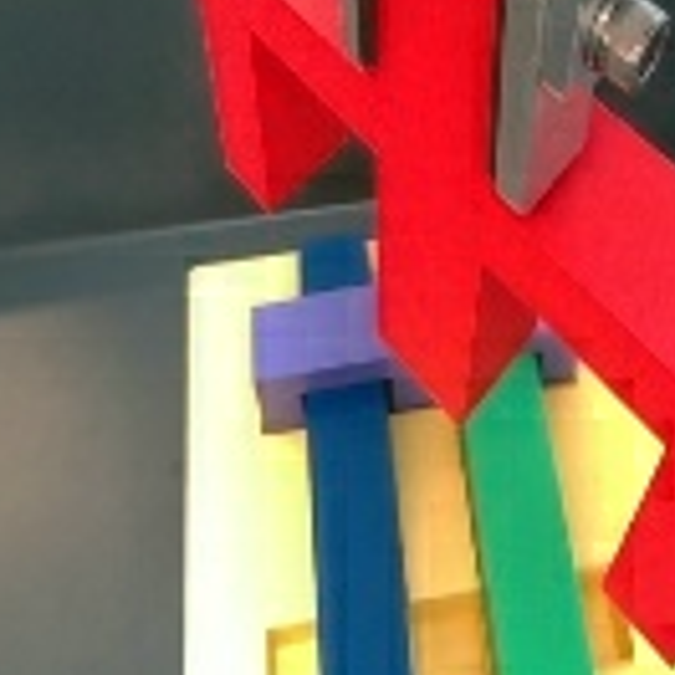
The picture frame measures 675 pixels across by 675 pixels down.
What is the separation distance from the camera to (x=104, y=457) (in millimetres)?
458

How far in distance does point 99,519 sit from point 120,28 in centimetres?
19.8

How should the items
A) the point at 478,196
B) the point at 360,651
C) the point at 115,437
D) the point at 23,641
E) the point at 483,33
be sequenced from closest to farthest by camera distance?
the point at 483,33, the point at 478,196, the point at 360,651, the point at 23,641, the point at 115,437

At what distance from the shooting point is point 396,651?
326 millimetres

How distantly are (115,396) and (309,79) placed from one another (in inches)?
12.78

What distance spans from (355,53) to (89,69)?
33.6cm

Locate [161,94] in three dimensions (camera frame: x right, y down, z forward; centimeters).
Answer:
(-10.0, -10.4, 46.0)

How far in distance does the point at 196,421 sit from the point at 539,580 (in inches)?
6.84

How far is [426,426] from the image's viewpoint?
391mm

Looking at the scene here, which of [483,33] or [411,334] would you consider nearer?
[483,33]

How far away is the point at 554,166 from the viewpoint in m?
0.136

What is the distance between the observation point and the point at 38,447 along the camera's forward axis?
0.464 m

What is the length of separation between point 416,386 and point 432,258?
0.210m

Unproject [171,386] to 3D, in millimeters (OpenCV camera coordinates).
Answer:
(-94, 20, 471)

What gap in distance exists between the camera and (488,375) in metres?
0.195

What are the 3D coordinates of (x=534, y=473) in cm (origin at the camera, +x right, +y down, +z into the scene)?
(8.7, 4.4, 34.8)

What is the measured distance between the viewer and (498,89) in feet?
0.426

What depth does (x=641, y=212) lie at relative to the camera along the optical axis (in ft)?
0.470

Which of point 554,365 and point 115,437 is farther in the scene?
point 115,437

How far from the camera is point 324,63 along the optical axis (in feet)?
0.559

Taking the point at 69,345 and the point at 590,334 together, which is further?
the point at 69,345

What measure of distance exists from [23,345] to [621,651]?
35.5 centimetres

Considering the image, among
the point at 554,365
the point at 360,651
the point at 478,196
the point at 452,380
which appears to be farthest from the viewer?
the point at 554,365
